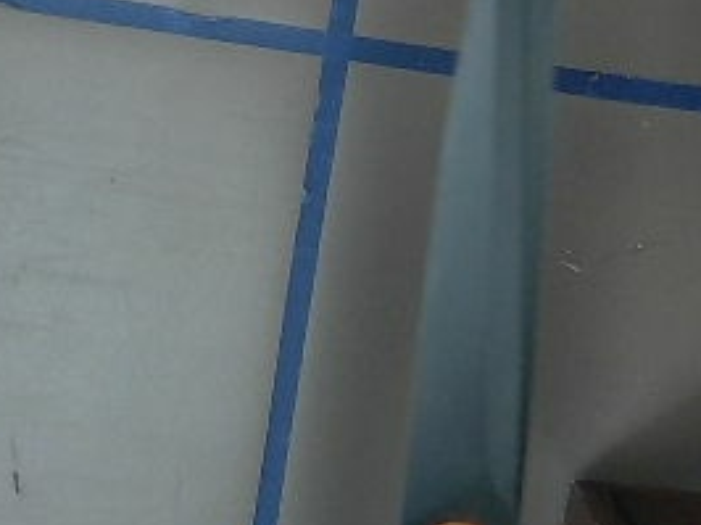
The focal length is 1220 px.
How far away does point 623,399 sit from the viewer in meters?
0.503

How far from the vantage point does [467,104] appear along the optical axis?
0.451ft

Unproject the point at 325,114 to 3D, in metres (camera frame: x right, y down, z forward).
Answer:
(-0.010, -0.058, 0.474)

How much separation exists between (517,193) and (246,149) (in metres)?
0.345

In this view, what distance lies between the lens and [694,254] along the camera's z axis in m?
0.489

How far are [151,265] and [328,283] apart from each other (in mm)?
71

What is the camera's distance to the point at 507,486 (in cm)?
14.7

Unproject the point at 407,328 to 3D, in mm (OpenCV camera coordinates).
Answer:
(23, 27, 494)

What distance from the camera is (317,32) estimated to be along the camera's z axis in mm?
466

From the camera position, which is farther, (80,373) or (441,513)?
(80,373)

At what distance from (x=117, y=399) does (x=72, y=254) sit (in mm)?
63

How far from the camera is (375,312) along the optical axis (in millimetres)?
492

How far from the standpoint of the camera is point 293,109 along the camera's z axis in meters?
0.473

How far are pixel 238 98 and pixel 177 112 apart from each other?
0.95 inches

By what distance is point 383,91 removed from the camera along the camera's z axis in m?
0.472

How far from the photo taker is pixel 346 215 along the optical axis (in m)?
0.482

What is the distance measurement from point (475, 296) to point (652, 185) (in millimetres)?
359

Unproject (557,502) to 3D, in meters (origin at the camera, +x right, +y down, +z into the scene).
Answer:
(0.086, 0.100, 0.512)

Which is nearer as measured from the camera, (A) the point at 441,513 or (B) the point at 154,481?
(A) the point at 441,513

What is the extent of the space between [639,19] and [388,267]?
0.137 metres
